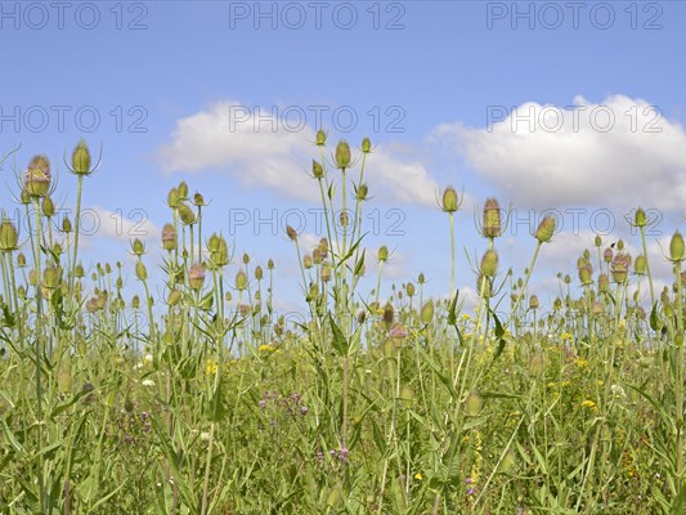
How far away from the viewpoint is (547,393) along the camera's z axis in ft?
15.6

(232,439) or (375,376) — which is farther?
(375,376)

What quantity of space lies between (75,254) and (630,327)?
3462mm

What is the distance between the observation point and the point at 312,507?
310 cm

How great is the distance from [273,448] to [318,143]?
158 cm

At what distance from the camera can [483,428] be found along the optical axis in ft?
15.1

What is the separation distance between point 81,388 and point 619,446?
275cm

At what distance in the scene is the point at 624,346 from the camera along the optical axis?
169 inches

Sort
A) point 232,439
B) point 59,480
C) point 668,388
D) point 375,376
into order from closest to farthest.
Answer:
point 59,480, point 668,388, point 232,439, point 375,376

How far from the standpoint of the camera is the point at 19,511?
115 inches

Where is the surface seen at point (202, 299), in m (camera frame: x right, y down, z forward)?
(-0.58, 0.17, 3.29)

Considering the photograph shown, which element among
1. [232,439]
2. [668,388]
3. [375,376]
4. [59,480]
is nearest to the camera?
[59,480]

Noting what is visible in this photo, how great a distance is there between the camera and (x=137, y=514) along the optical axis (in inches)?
137

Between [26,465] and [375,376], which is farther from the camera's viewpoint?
[375,376]

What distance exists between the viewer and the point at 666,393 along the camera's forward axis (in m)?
3.04

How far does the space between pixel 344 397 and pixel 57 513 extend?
3.68ft

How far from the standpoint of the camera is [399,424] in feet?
12.4

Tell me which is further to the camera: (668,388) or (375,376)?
(375,376)

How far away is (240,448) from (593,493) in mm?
1914

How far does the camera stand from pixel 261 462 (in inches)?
161

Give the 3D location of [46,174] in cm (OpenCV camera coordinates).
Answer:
(-104, -29, 281)

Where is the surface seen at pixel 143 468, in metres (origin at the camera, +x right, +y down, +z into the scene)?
(-0.90, 0.95, 3.60)

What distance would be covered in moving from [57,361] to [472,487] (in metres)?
1.80
